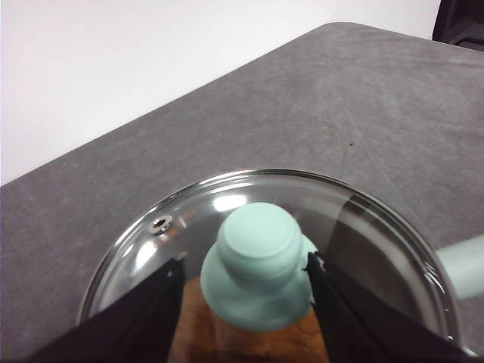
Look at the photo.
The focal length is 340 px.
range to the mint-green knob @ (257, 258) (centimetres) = 11.5
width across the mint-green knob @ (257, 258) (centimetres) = 4.2
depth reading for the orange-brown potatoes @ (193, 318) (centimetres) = 15.3
